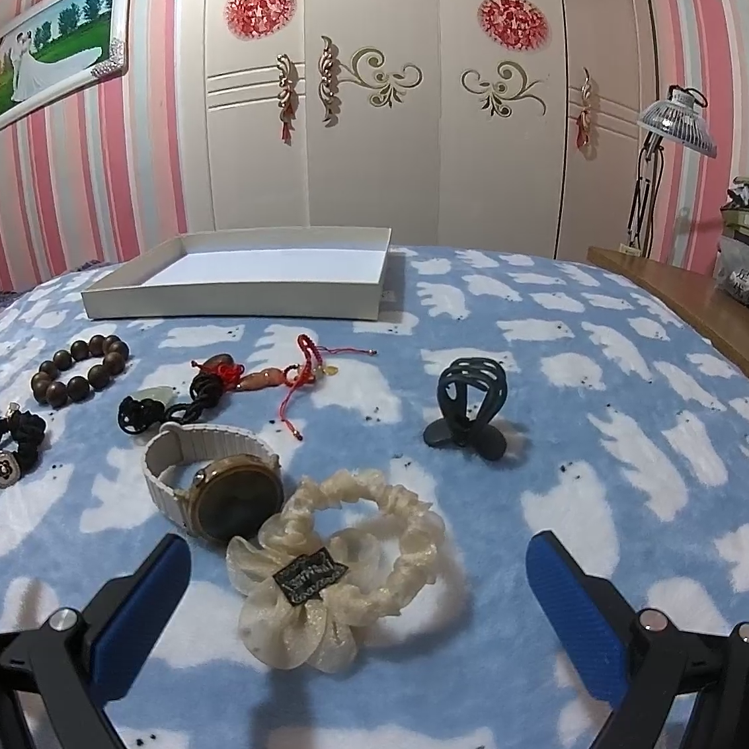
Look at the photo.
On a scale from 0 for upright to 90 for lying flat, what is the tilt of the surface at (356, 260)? 88 deg
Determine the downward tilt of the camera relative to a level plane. 32 deg
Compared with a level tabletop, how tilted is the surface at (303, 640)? 16 deg
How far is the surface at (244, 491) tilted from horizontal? 77 deg
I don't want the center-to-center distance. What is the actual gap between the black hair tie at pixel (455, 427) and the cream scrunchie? 5.9 cm
